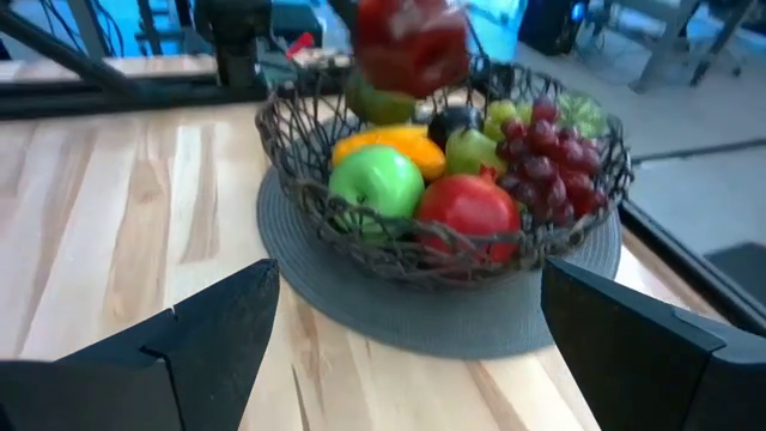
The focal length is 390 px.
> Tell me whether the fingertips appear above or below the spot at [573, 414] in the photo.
Above
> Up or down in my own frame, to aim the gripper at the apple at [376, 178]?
down
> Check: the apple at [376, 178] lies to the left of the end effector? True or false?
True
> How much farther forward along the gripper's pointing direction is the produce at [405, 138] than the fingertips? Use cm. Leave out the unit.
29.3
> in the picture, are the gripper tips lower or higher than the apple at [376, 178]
Lower
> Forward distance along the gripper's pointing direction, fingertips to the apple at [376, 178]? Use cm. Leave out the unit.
19.5
